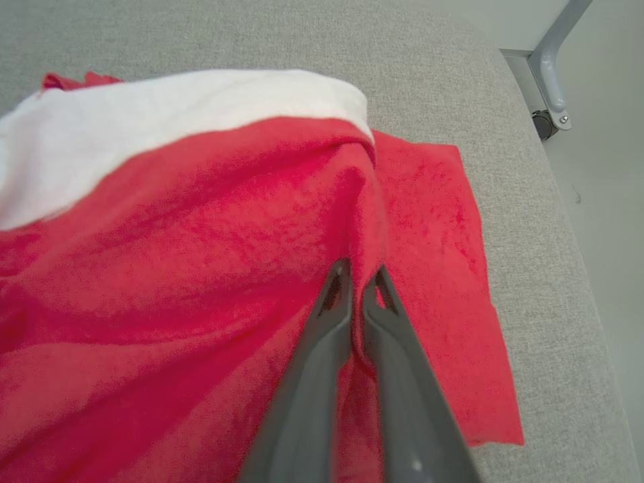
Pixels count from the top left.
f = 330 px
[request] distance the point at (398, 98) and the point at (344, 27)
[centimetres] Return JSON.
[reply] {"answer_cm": 8.2}
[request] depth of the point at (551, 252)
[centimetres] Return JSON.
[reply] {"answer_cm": 20.5}
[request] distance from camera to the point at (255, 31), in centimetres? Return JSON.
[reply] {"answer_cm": 24.4}
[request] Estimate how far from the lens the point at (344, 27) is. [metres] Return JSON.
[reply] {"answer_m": 0.261}
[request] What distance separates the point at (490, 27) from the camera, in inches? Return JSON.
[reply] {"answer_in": 24.4}
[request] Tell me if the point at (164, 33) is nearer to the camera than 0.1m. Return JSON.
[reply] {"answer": false}
